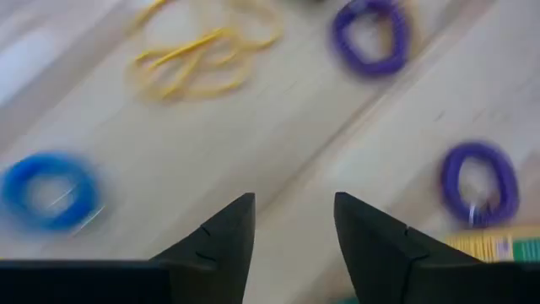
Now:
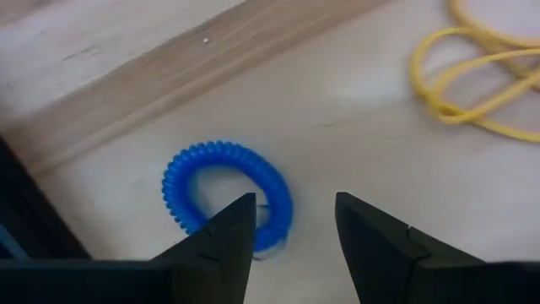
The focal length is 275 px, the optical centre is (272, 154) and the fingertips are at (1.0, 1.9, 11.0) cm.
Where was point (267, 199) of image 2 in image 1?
[75, 185]
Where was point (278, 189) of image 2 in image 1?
[80, 177]
